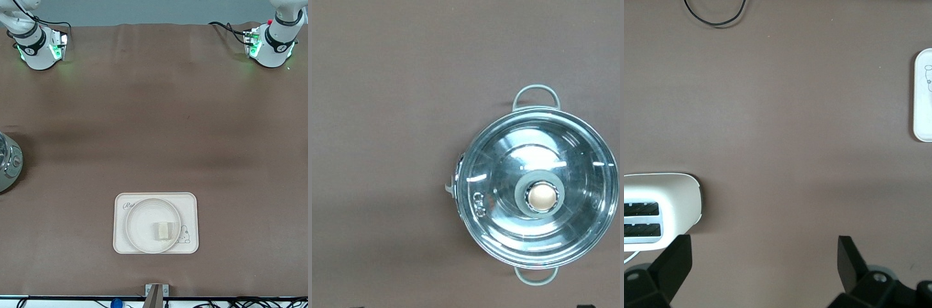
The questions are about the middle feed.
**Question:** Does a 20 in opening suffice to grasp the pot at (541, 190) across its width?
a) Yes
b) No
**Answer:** a

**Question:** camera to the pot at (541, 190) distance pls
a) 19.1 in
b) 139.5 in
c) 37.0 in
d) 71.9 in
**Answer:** a

